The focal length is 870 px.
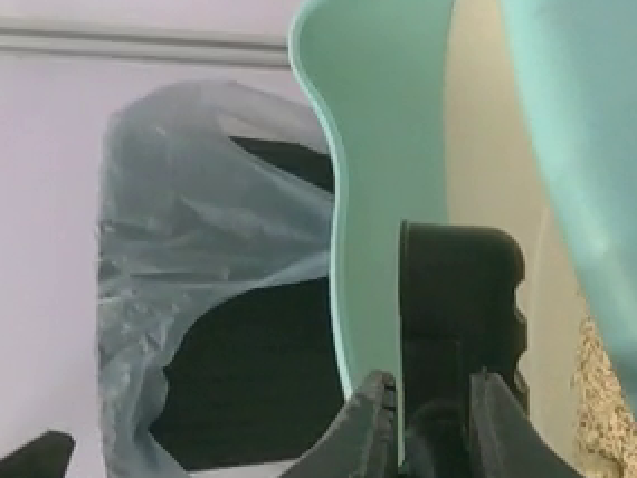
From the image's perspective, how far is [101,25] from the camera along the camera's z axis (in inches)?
39.18

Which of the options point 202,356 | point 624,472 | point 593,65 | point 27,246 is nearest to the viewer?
point 593,65

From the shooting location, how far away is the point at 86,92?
997 mm

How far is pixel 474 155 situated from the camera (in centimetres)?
47.5

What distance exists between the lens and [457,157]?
1.558 ft

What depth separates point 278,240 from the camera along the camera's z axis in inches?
18.21

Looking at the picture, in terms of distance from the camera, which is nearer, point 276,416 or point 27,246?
point 276,416

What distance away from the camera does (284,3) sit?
36.88 inches

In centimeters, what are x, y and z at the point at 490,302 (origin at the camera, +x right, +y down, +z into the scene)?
(3.5, 1.3, 17.6)

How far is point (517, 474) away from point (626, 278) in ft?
0.233

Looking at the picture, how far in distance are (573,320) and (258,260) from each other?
0.554 ft

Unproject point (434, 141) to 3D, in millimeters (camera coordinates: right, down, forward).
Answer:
(64, -53, 474)

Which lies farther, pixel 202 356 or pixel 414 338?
pixel 202 356

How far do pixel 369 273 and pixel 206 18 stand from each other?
0.617 metres

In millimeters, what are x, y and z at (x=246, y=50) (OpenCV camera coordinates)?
(-77, -213, 1018)

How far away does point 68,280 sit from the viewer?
0.944 m

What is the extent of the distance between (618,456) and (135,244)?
0.262 meters

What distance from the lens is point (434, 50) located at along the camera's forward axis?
1.562 ft

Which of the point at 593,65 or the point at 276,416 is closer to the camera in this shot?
the point at 593,65

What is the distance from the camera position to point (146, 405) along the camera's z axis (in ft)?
1.518

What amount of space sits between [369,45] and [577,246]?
12.23 inches

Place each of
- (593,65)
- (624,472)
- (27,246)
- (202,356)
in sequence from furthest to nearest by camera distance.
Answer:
(27,246) → (202,356) → (624,472) → (593,65)

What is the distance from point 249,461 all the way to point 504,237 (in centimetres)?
35.4
